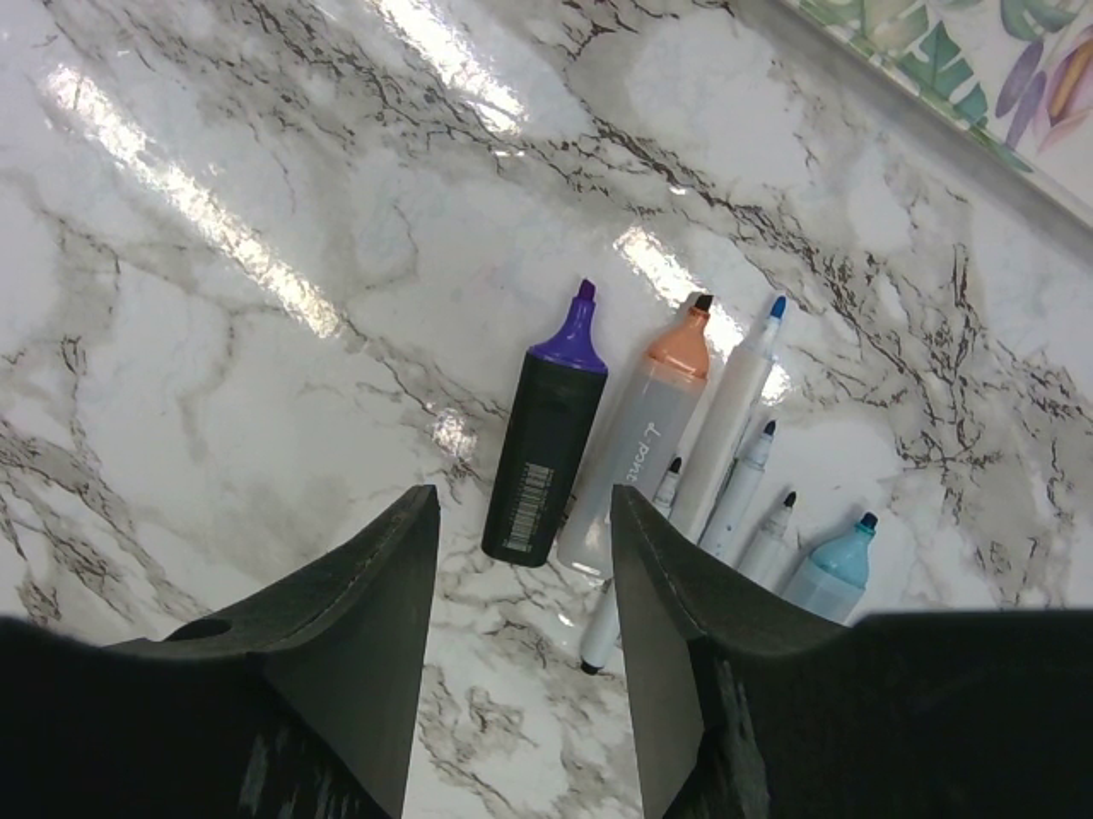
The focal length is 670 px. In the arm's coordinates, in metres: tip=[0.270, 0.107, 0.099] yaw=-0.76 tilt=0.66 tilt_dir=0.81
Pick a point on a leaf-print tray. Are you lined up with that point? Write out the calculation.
Leaf-print tray: at (1003, 67)
Going straight down, the gripper lands at: (531, 428)
Offset right in the picture ~ 0.144 m
Offset up in the picture ~ 0.110 m
Picture right, in the arm's axes = (cos(yaw), sin(yaw)) = (cos(-0.76), sin(-0.76)) = (0.725, -0.689)
Picture up, in the arm's axes = (-sin(yaw), cos(yaw)) = (0.689, 0.725)
Move = offset right * picture right + offset up * picture up = 0.144 * (0.725, -0.689) + 0.110 * (0.689, 0.725) = (0.180, -0.019) m
Target = tip + move = (0.270, 0.107) + (0.180, -0.019) = (0.450, 0.088) m
Length of the move = sqrt(0.180**2 + (-0.019)**2) = 0.181 m
Lined up (within 0.02 m)? 0.181 >= 0.02, so no
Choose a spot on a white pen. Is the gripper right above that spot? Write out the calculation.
White pen: at (748, 464)
Going straight down, the gripper lands at: (531, 428)
Offset right in the picture ~ 0.075 m
Offset up in the picture ~ -0.016 m
Picture right, in the arm's axes = (cos(yaw), sin(yaw)) = (cos(-0.76), sin(-0.76)) = (0.725, -0.689)
Picture up, in the arm's axes = (-sin(yaw), cos(yaw)) = (0.689, 0.725)
Move = offset right * picture right + offset up * picture up = 0.075 * (0.725, -0.689) + (-0.016) * (0.689, 0.725) = (0.043, -0.063) m
Target = tip + move = (0.270, 0.107) + (0.043, -0.063) = (0.313, 0.044) m
Length of the move = sqrt(0.043**2 + (-0.063)**2) = 0.076 m
Lined up (within 0.02 m)? 0.076 >= 0.02, so no
